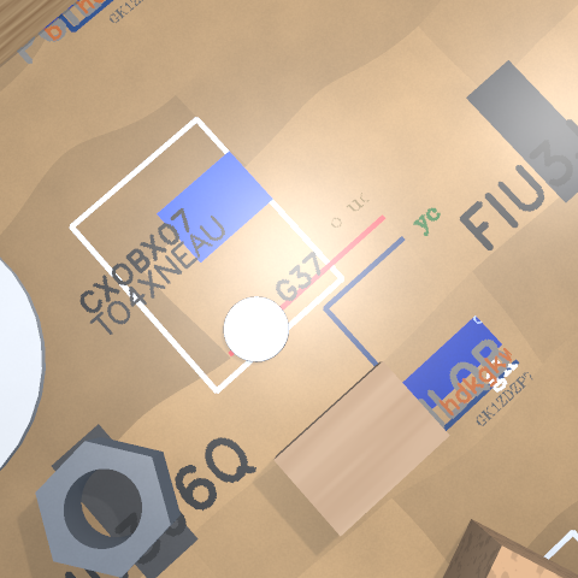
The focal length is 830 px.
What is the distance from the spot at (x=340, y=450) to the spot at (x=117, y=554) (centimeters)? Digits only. 8
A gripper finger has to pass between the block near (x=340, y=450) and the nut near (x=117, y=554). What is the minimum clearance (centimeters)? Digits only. 4
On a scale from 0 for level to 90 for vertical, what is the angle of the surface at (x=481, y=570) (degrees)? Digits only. 90
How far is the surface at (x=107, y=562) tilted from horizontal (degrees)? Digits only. 0
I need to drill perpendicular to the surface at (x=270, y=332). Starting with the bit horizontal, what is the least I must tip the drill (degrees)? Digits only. 90
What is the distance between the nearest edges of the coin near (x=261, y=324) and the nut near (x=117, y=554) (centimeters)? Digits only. 4
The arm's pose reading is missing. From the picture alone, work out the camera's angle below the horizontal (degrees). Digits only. 83
